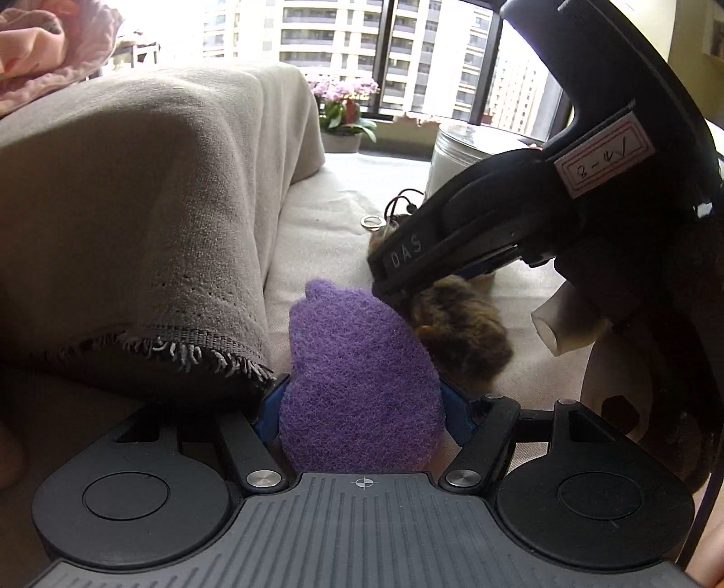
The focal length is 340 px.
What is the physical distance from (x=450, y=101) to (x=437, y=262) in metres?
2.29

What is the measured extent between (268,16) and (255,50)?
24.5 cm

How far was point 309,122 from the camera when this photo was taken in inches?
12.24

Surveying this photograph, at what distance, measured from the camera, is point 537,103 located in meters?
1.92

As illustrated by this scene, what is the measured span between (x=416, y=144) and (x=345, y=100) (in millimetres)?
632

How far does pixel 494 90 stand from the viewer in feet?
6.09

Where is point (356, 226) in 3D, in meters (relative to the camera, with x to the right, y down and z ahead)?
(-0.008, -0.063, 0.295)

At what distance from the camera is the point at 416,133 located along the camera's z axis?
196.0 cm

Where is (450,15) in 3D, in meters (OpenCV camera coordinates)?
(0.530, -1.755, 1.495)

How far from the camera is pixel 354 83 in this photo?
151.6 cm

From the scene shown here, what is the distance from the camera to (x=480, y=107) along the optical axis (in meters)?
1.92

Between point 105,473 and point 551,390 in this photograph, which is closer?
point 105,473

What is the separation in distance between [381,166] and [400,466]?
0.37m

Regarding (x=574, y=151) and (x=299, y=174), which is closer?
(x=574, y=151)

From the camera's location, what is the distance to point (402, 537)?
4.7 cm

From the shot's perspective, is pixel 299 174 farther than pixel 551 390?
Yes

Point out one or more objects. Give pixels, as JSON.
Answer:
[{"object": "purple felt toy", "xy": [357, 383]}]

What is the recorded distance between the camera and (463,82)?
1828 mm
